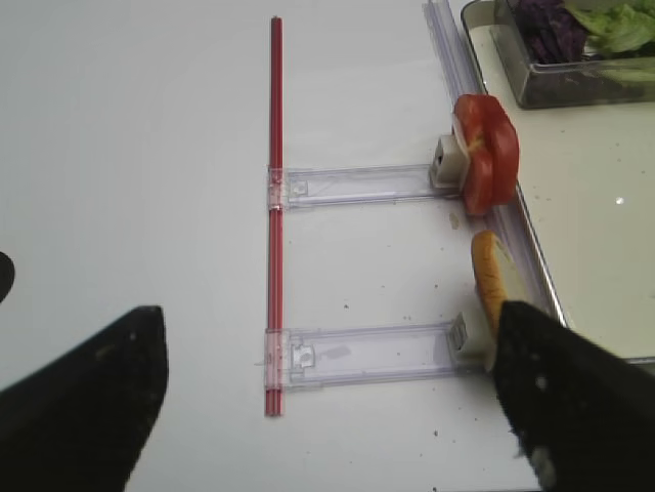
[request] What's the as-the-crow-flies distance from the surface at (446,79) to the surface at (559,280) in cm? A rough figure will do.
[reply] around 23 centimetres
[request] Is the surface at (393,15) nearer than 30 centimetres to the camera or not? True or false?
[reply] false
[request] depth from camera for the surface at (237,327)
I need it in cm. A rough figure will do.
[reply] around 34 centimetres
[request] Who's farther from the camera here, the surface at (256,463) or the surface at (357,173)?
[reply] the surface at (357,173)
